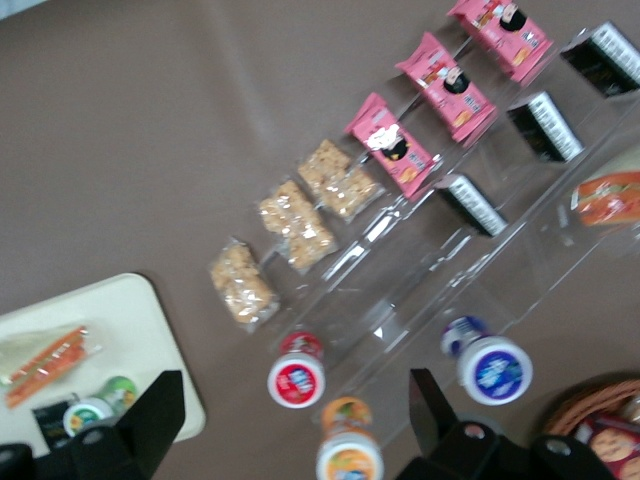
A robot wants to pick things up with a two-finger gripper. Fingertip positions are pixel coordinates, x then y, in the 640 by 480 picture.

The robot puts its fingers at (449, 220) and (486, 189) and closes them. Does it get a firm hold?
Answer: Yes

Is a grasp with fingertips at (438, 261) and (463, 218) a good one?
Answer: No

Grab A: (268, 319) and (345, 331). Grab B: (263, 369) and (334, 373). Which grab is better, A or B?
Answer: B

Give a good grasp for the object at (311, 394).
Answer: [[263, 363], [333, 377]]

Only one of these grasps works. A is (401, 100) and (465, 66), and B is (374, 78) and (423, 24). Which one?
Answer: A

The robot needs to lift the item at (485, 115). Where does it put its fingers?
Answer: [[419, 118], [471, 76]]

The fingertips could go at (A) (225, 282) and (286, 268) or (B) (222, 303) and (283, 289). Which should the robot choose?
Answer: B

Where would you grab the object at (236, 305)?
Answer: [[219, 301], [266, 266]]

